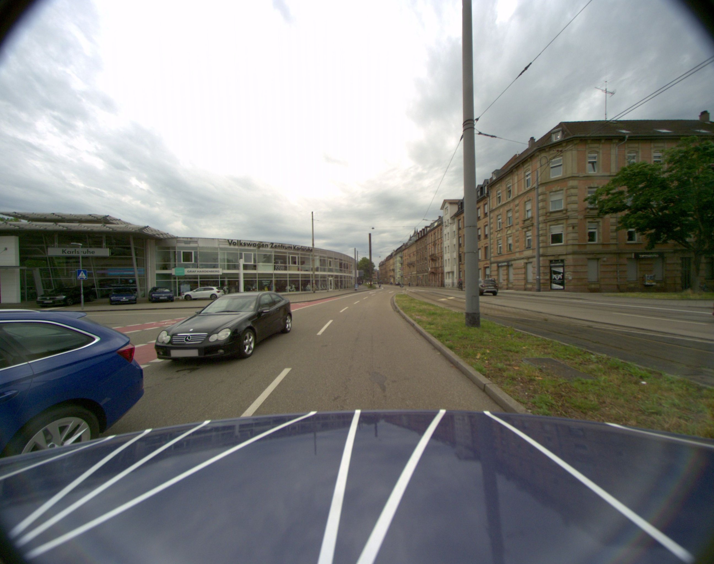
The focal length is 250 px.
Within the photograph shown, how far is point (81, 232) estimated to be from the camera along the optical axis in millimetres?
23926

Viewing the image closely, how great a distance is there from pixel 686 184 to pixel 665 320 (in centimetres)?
1250

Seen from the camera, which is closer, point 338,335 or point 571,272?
point 338,335

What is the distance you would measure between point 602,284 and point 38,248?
55731 millimetres

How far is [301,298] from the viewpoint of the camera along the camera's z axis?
2897 centimetres

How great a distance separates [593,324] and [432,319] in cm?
533

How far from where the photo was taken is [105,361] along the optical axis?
2489 mm

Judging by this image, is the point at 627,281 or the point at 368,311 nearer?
the point at 368,311

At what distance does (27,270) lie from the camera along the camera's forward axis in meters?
23.9

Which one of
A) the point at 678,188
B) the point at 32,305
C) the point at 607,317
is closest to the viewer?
the point at 607,317

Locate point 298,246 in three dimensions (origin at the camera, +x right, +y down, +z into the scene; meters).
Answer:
(-8.93, -5.67, 37.23)

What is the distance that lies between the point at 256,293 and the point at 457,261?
37519mm

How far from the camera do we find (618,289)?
25.1 meters

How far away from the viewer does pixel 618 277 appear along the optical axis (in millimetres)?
25100

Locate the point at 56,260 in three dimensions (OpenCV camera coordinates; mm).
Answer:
(-31793, -2520, 26362)

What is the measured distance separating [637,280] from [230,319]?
3710cm

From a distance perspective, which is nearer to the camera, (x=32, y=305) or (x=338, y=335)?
(x=338, y=335)

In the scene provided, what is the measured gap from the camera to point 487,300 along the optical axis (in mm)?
19274

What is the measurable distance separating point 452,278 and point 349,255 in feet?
73.1

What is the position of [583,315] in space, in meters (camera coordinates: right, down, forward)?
(9.97, 1.36, 11.10)

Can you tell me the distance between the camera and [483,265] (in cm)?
3980

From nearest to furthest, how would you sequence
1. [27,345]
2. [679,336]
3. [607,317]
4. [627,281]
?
[27,345]
[679,336]
[607,317]
[627,281]

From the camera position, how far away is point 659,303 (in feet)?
51.2
